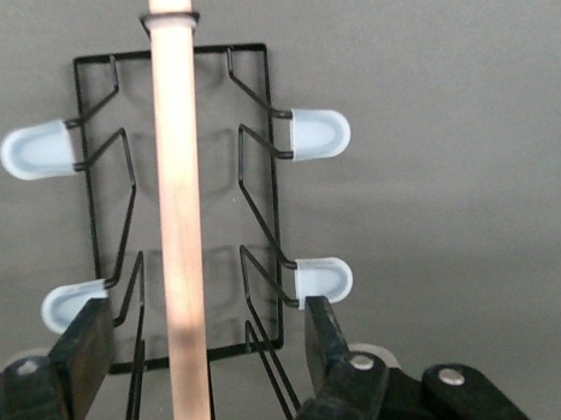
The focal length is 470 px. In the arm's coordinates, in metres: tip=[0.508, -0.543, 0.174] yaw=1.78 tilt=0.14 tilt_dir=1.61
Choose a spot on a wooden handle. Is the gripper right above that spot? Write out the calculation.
Wooden handle: pixel (175, 119)
Going straight down, the gripper lands at: (208, 330)
Error right in the image ≈ -0.009 m
Error up in the image ≈ 0.078 m
Image right, in the arm's axes = (cos(yaw), sin(yaw)) = (cos(1.78), sin(1.78)) = (-0.208, 0.978)
Image up, in the arm's axes = (-sin(yaw), cos(yaw)) = (-0.978, -0.208)
Move = error right * image right + error up * image up = -0.009 * (-0.208, 0.978) + 0.078 * (-0.978, -0.208) = (-0.074, -0.025) m
Target = tip + move = (0.508, -0.543) + (-0.074, -0.025) = (0.434, -0.568) m
Length of the move = sqrt((-0.074)^2 + (-0.025)^2) = 0.078 m
Lined up (within 0.02 m)? 0.078 >= 0.02, so no
